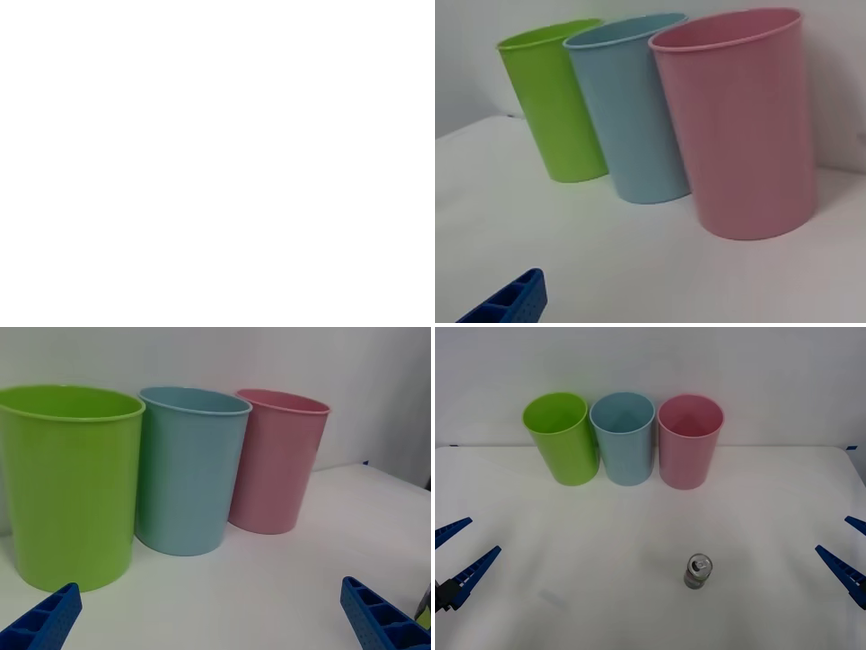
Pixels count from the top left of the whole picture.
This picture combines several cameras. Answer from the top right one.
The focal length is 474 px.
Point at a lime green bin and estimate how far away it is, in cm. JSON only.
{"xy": [556, 98], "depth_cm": 67.6}
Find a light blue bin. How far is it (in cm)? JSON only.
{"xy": [639, 105], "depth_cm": 57.1}
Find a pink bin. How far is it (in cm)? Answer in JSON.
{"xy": [745, 118], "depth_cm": 46.0}
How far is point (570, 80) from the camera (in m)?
0.669
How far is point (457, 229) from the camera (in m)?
0.670
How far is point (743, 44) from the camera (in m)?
0.423
